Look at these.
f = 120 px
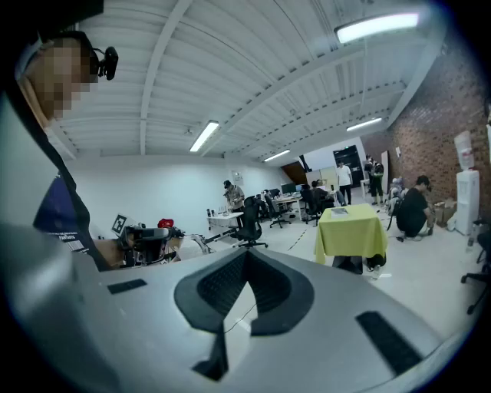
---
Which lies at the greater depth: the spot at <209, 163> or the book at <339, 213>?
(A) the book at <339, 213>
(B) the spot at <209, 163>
B
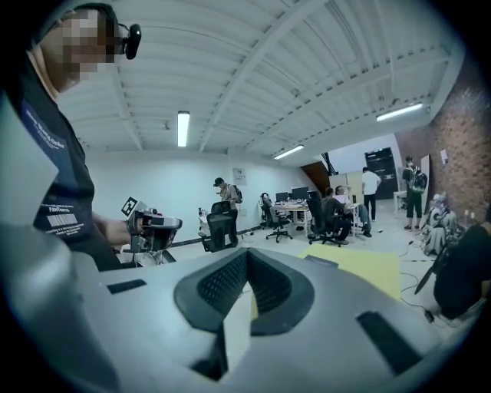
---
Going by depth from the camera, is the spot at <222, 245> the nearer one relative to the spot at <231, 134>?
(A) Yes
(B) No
A
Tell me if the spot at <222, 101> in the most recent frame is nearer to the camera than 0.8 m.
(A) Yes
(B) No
B
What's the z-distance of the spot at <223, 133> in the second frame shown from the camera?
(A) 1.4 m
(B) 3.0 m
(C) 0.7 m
B
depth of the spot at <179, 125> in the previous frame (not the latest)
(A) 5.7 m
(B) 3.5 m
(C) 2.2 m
C
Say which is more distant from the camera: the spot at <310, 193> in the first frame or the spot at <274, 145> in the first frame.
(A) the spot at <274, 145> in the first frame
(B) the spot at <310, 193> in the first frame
A
